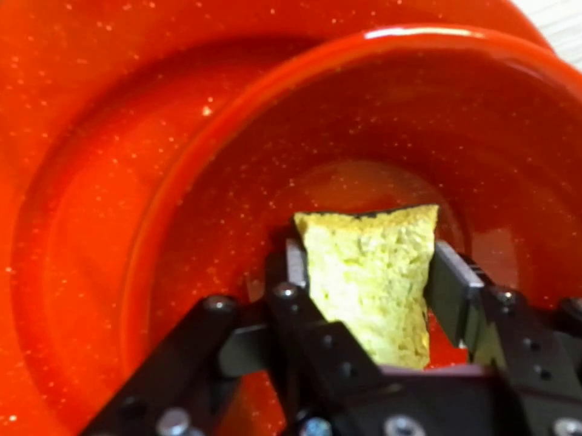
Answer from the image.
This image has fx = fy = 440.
The estimated depth of the deep red bowl located at [408, 103] from the camera is 139 mm.
The estimated depth of the yellow-green sponge located at [368, 303] from the camera is 153 mm.
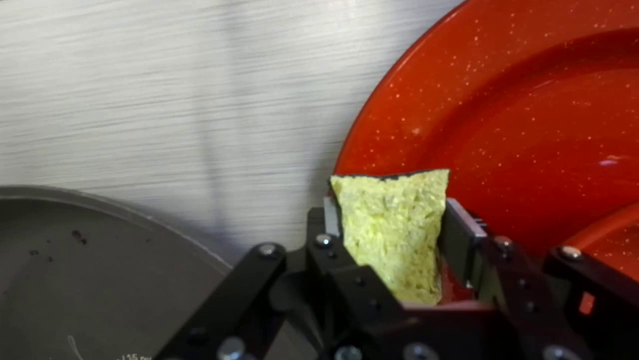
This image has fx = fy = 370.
The estimated depth of the plate located at [504, 135] from the camera is 167 mm.
The estimated depth of the adjacent pan located at [100, 285] from the camera is 241 mm.
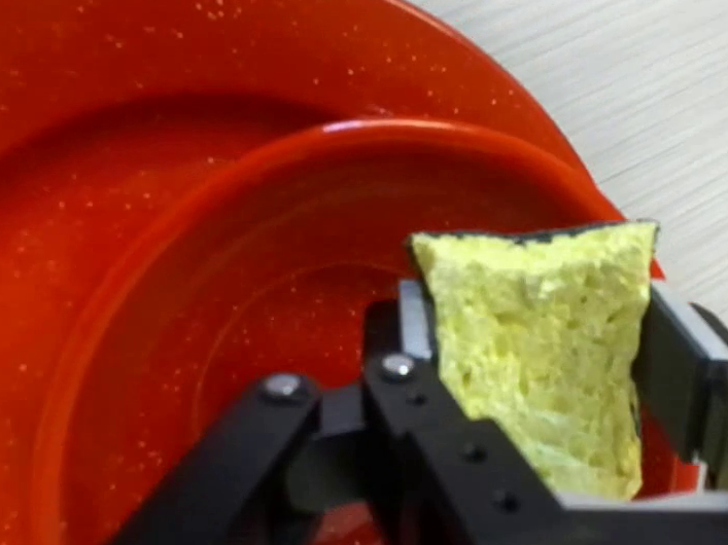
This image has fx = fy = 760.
The estimated depth of the spot at [614, 17] from the camera is 240 mm.
The estimated depth of the spot at [183, 222] from the camera is 168 mm.
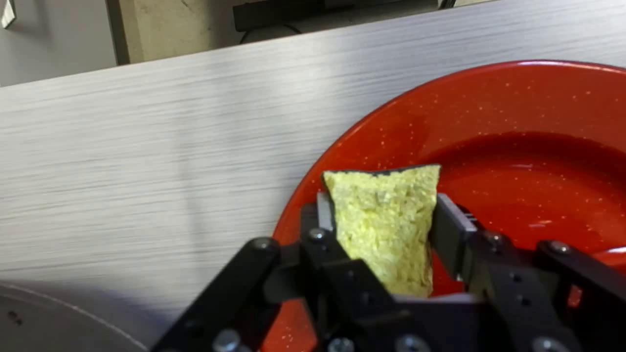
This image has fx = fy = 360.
The estimated depth of the pale yellow rough-faced foam sponge located at [387, 230] from the camera is 153 mm.
The estimated depth of the spot at [599, 194] from the camera is 170 mm.
